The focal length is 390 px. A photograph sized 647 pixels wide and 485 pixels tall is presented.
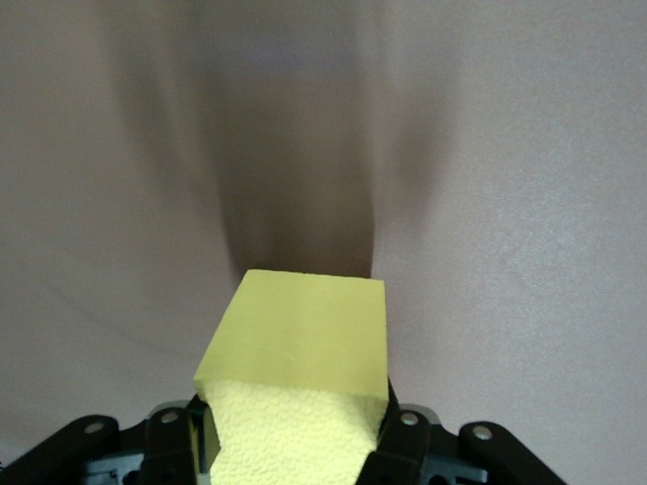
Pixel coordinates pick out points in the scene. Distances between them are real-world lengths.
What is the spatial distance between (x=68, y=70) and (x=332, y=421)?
0.643 ft

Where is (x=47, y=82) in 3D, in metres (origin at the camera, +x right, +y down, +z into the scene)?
(-0.136, -0.080, 0.190)

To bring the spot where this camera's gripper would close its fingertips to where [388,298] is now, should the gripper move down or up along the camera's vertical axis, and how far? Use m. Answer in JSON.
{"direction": "up", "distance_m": 0.036}

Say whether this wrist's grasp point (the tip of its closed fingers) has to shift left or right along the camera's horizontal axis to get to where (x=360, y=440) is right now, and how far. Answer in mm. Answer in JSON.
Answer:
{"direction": "right", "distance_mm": 21}

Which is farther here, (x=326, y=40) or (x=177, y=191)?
(x=177, y=191)

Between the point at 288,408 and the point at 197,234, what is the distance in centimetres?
12.1

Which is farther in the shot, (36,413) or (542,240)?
(36,413)

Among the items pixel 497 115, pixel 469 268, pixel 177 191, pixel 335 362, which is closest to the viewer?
pixel 335 362

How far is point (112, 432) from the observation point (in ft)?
0.350

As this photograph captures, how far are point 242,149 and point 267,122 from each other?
18 mm

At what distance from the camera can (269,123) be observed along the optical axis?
17.1 centimetres

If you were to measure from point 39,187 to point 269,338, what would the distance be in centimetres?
18.1

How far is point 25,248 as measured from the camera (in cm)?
24.8

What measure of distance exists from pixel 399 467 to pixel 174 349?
20.7 cm

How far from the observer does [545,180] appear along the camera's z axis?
154 millimetres

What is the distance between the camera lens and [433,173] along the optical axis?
16.4 centimetres

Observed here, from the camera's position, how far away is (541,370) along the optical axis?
0.194 m

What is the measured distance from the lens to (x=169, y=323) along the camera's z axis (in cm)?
24.6

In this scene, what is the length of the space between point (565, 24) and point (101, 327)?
30.0 centimetres

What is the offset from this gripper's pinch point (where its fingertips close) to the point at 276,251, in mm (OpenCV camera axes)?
(-15, -60, 36)

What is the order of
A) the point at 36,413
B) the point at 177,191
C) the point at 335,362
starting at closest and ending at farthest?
the point at 335,362 → the point at 177,191 → the point at 36,413

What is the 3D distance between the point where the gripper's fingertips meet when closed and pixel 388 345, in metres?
0.064

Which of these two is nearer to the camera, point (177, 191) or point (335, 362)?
point (335, 362)

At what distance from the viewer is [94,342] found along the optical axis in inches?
10.81

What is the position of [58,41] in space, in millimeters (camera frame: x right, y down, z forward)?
(-123, -94, 179)

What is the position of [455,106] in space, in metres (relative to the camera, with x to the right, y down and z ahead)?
(0.049, -0.054, 0.150)

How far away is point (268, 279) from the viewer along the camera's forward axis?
165 millimetres
